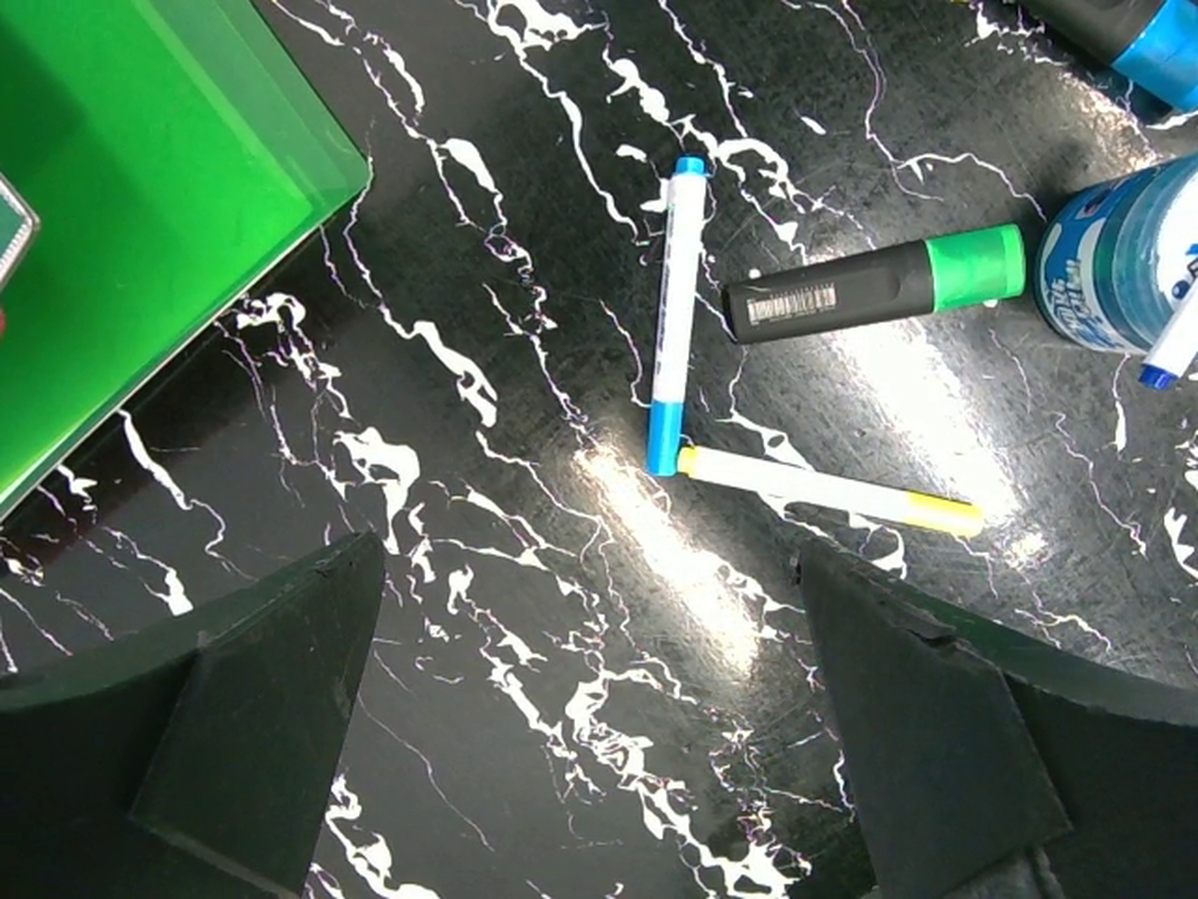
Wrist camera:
**If a tool must reach the yellow-capped marker at column 788, row 482 from the side not facing the green cap at column 979, row 266, is that right or left, from the camera's view?**
left

**Which way, left or right, should the view swing so the shot moves off the green cap at column 979, row 266 and onto the yellow-capped marker at column 788, row 482?**
left

